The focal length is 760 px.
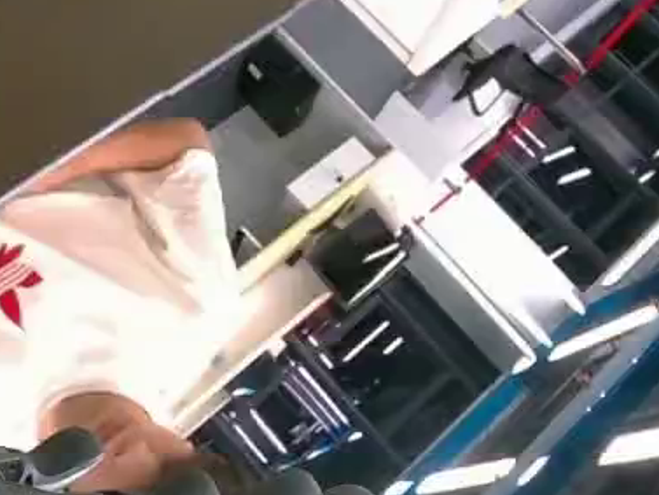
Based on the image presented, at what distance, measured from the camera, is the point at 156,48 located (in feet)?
1.379

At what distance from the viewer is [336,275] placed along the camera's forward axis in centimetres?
322.1

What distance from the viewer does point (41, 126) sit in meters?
0.379

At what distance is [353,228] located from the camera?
322.0 centimetres

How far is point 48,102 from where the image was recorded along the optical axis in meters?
0.389

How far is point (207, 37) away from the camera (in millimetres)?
427

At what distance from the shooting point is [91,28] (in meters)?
0.424

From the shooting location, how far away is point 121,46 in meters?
0.418

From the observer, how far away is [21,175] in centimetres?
36.0
